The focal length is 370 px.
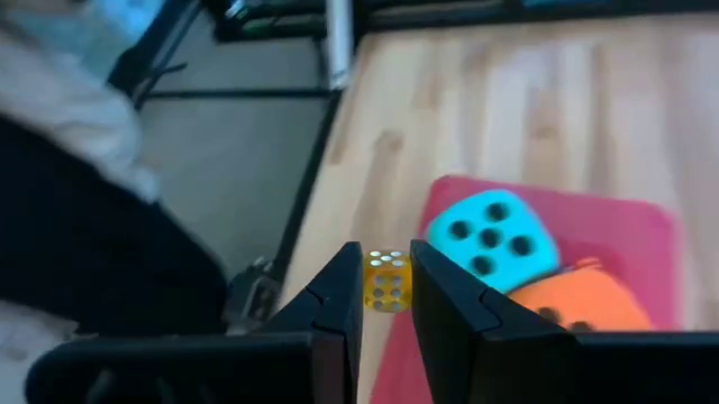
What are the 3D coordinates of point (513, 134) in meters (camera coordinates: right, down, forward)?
(0.178, -0.076, 0.413)

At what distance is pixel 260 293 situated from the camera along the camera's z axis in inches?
14.05

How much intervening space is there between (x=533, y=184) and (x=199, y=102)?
75.71 inches

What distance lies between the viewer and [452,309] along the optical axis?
2.67 inches

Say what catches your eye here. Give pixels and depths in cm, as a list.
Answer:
- teal die (492, 233): 28.6 cm
- small yellow die (385, 285): 9.8 cm
- pink tray (640, 229): 33.2 cm
- orange die (575, 302): 24.6 cm

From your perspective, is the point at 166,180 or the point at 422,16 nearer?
the point at 422,16

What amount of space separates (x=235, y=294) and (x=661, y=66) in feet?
1.703

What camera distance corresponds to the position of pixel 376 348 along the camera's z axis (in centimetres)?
34.4

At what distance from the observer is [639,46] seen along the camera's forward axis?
42.5 cm

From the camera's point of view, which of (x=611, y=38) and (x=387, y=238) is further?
(x=611, y=38)

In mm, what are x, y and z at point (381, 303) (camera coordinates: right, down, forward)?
(7, 28, 99)

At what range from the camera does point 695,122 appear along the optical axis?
1.197 feet

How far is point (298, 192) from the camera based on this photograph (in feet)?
1.492

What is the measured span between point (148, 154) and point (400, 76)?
5.731 ft

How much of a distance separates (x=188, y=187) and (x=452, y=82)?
146.8cm

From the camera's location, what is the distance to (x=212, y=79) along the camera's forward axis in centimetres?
199.8

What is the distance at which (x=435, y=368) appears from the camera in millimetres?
80

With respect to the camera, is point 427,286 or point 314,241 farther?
point 314,241
